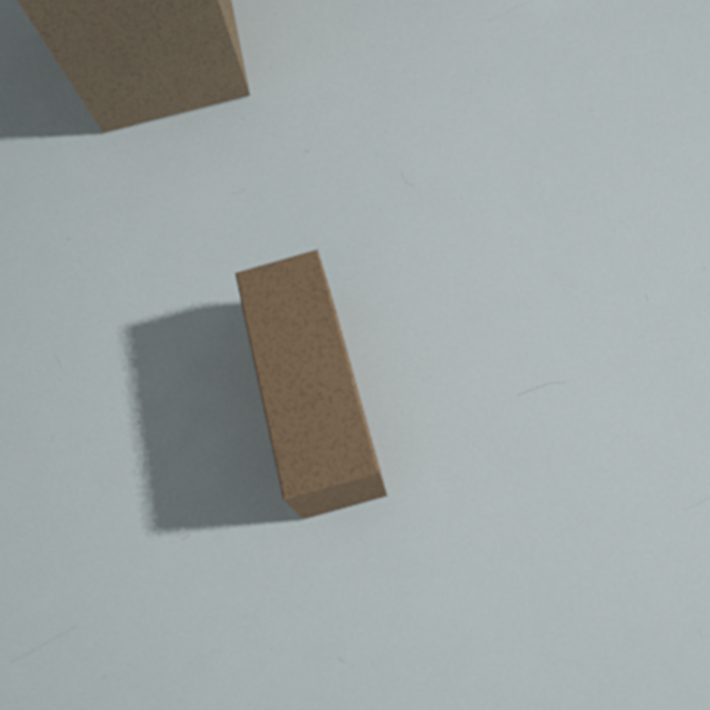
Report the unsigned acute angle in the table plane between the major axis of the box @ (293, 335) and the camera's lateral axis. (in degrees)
Around 76°.

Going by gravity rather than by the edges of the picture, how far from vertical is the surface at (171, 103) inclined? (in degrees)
Around 0°.

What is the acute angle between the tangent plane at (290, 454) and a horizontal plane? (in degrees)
Around 0°.

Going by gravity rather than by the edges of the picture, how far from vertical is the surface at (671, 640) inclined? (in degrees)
Around 90°.

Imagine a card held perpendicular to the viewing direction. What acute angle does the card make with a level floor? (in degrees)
Around 24°.

